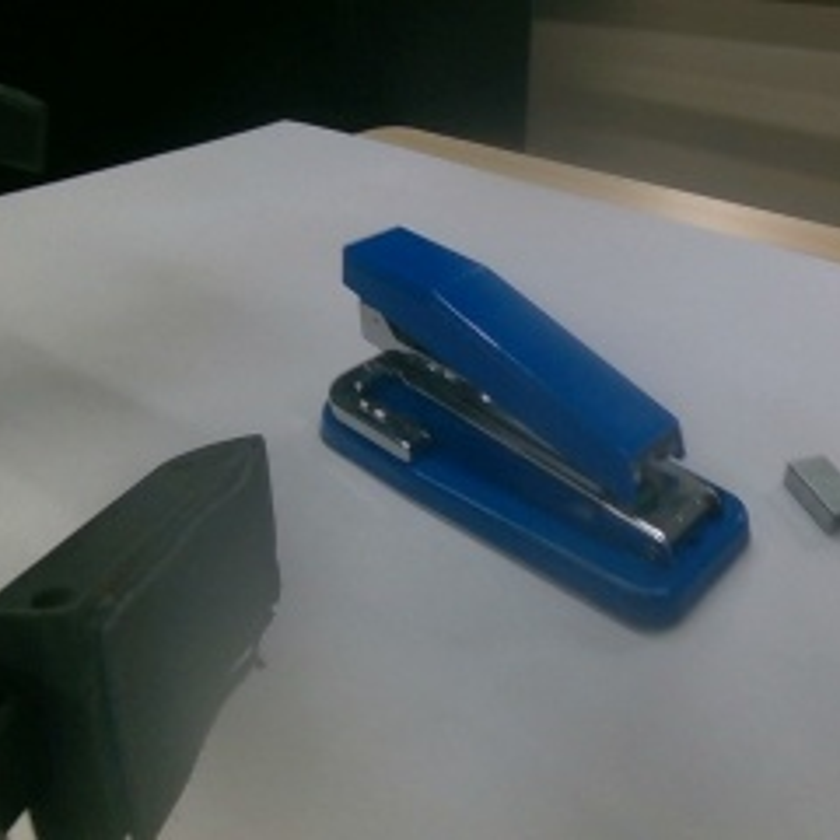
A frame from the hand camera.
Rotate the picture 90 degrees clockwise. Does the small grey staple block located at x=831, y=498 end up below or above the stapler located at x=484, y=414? below
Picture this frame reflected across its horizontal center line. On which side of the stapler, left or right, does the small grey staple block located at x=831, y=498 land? right
